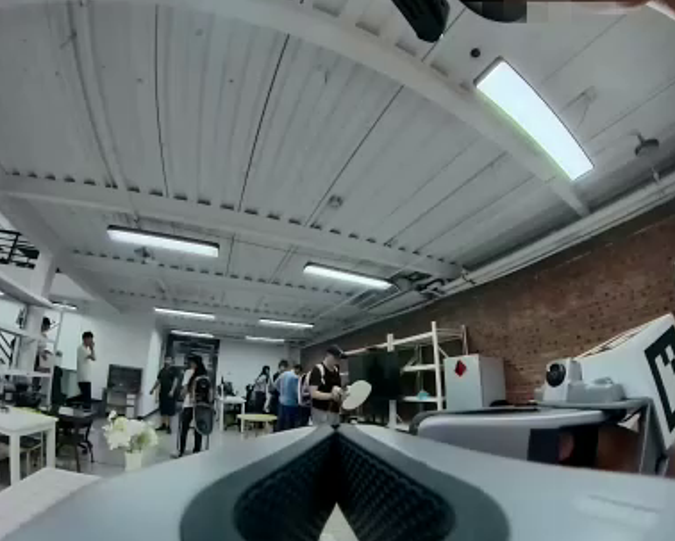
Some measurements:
the spot at x=415, y=243 distance from viewpoint (m) = 3.4
the flowers at pixel x=133, y=432 → the spot at x=413, y=213 length (m) = 2.9
the spot at x=211, y=315/the spot at x=247, y=158 closer to camera = spot at x=247, y=158
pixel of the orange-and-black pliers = orange-and-black pliers not visible
